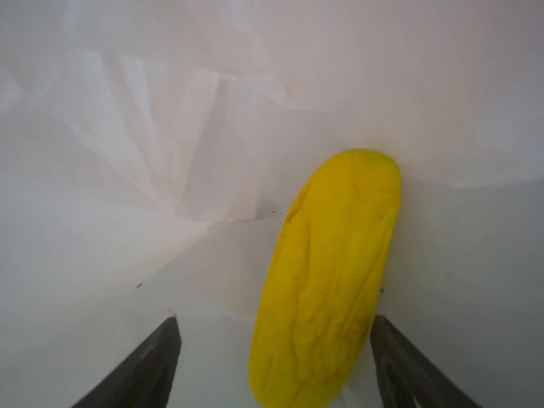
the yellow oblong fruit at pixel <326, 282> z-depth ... 10.0 cm
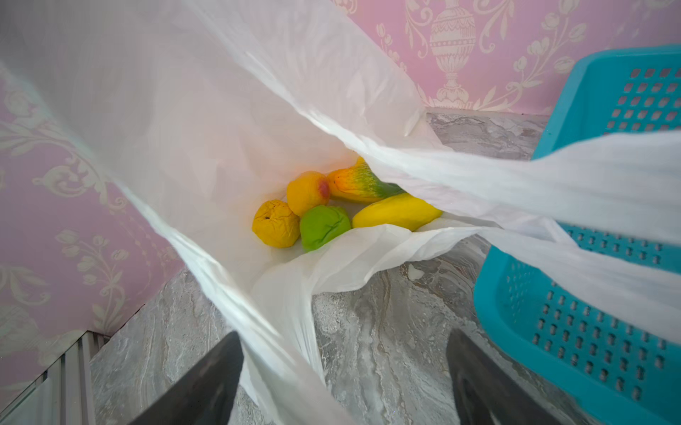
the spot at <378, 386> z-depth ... 24.3 cm
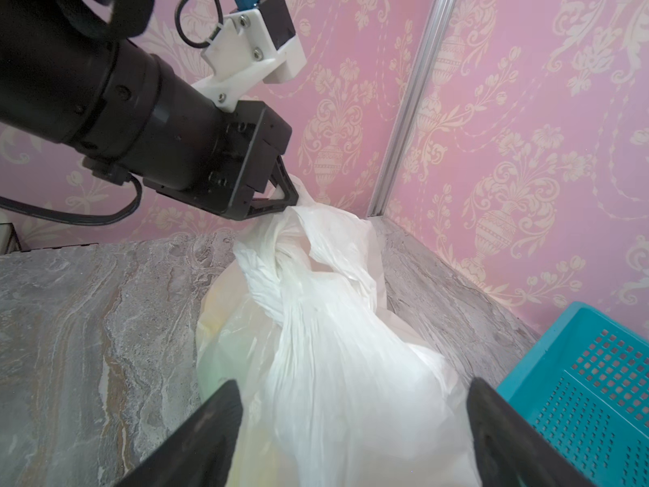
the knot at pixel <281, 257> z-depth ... 19.3 cm
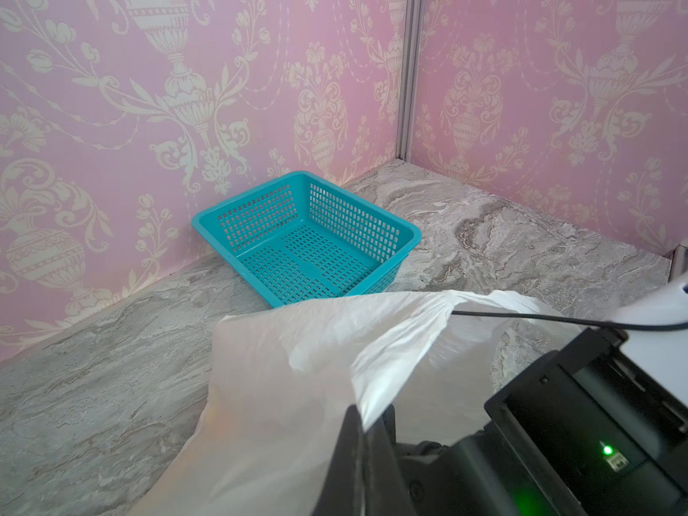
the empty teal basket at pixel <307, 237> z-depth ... 65.8 cm
